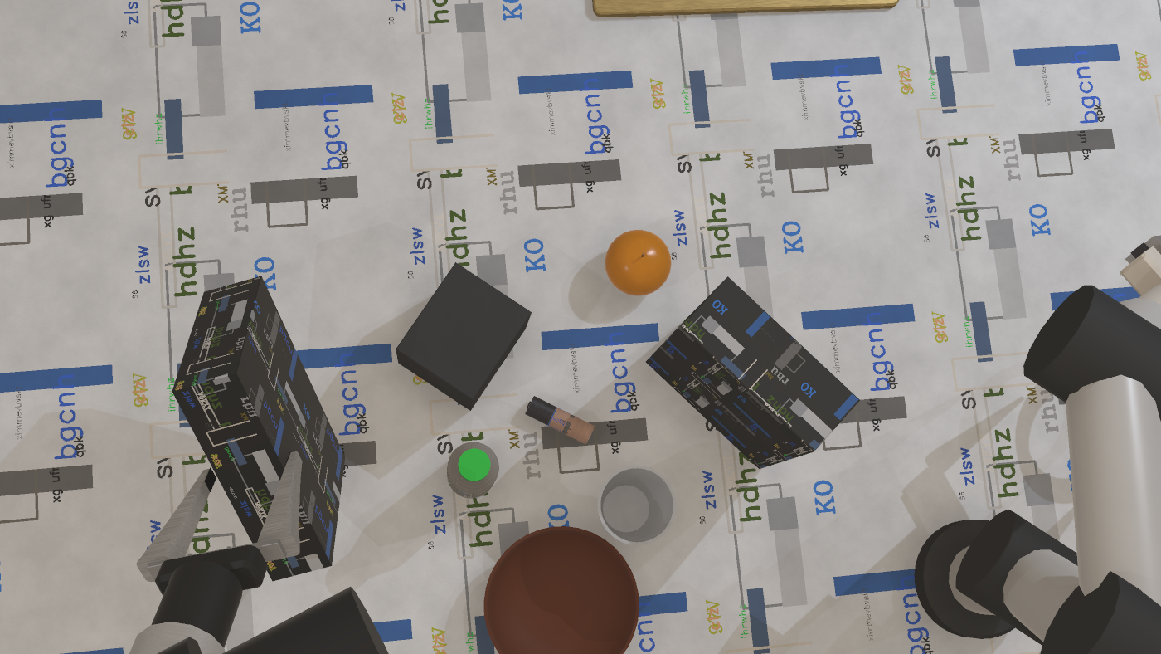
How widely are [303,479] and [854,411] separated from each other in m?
0.59

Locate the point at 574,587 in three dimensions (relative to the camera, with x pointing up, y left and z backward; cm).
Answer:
(-26.3, 0.6, -140.3)

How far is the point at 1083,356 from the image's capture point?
3.614 feet

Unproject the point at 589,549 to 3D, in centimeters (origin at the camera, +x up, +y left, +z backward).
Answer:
(-22.5, -0.9, -139.8)

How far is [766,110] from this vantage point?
4.975ft

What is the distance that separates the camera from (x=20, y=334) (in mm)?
1394

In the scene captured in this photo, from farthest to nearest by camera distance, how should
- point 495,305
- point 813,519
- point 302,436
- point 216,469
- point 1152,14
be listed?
point 1152,14 → point 813,519 → point 495,305 → point 302,436 → point 216,469

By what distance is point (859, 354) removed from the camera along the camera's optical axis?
147.9cm

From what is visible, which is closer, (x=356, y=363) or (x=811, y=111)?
(x=356, y=363)

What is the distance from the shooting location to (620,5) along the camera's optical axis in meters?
1.51

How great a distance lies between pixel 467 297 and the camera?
135.0 cm

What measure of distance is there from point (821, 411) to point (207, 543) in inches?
24.33

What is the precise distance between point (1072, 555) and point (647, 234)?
513 mm

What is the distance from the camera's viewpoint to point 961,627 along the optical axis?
1.41 metres

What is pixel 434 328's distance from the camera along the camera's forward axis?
1342 mm

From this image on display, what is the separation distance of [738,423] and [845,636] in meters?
0.26

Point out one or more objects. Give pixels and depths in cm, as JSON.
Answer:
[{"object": "box", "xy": [260, 418], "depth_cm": 116.5}, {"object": "bottle", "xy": [472, 470], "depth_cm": 128.9}]

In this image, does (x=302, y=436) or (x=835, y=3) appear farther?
(x=835, y=3)
